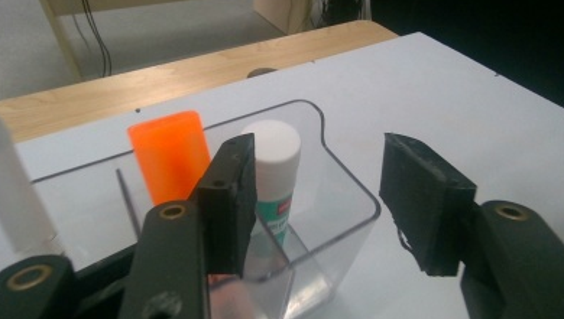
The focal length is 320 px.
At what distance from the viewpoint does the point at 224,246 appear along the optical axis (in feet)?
0.25

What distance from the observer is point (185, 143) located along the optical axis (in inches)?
4.35

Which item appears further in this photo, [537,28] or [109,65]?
[109,65]

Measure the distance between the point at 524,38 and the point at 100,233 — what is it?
0.97 metres

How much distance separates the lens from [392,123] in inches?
12.25

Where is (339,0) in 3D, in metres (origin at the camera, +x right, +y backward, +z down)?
(0.284, -1.536, -0.791)

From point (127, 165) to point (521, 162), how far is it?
32.5 cm

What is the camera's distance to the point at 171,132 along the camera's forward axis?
0.11 m

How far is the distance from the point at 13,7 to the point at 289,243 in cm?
269.6

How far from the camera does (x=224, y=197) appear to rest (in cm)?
7.2

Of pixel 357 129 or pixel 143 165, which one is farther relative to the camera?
pixel 357 129

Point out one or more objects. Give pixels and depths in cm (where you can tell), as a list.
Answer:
- orange tube (168, 158): 10.9 cm
- white glue stick (274, 169)
- clear organizer (343, 220)

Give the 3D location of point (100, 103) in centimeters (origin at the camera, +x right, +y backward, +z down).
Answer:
(-18.7, -32.5, -5.8)

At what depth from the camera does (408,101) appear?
0.34 metres

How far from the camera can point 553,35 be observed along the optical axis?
0.69 metres

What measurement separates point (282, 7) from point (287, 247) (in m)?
1.85

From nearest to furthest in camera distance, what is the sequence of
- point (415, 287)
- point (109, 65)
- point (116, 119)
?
1. point (415, 287)
2. point (116, 119)
3. point (109, 65)

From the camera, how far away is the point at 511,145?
0.30 metres
